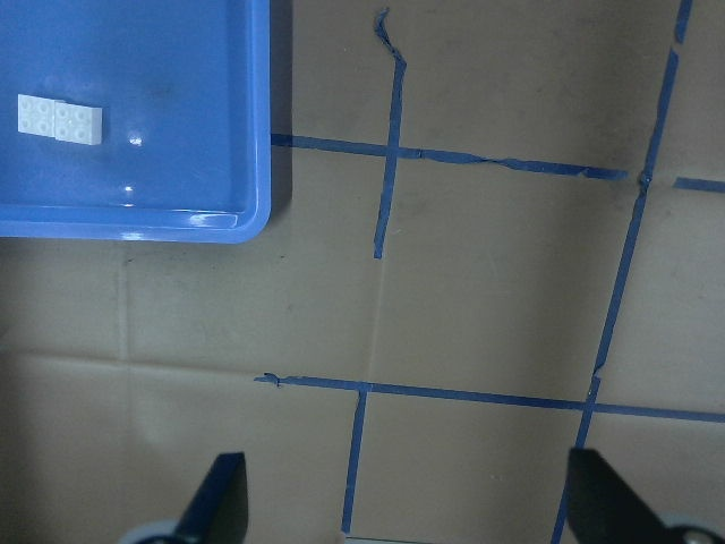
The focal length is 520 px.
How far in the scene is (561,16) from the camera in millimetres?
449

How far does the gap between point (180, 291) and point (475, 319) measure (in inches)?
11.51

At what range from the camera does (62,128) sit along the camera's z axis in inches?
17.89

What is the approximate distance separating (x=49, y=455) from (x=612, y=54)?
68.9 cm

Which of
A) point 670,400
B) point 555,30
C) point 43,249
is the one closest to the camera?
point 555,30

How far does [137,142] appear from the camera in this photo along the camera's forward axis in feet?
1.561

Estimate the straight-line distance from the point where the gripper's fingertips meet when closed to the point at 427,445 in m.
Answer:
0.426

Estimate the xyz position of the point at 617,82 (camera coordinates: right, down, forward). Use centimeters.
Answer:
(22.1, -16.5, 46.4)

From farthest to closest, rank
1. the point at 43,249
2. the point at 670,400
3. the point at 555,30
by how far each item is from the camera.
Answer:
the point at 670,400 → the point at 43,249 → the point at 555,30

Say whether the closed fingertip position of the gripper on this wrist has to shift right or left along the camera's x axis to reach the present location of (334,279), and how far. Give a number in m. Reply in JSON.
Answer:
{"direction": "left", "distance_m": 0.045}

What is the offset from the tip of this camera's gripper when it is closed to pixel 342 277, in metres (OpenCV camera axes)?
(-0.037, -0.052, 0.352)

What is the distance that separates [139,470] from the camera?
1.867ft

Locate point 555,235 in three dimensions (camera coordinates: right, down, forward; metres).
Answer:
(0.178, -0.032, 0.501)

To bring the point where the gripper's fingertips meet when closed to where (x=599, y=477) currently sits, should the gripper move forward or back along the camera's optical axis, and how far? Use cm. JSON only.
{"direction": "back", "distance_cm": 3.3}

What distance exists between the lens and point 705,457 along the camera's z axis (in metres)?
0.568

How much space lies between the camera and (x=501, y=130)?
0.475 meters

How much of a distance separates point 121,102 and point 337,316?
27.8cm

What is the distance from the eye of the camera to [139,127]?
0.473 metres

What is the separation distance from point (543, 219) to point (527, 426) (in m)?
0.223

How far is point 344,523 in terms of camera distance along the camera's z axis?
58.8 centimetres

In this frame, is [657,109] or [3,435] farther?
[3,435]

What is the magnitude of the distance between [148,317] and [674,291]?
1.712ft

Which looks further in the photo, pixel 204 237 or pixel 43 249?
pixel 43 249

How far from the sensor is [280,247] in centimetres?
50.3

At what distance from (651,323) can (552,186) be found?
0.583ft

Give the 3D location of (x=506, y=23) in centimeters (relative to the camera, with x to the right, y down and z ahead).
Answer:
(11.9, -21.1, 45.1)

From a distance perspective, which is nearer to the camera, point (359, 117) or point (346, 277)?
point (359, 117)
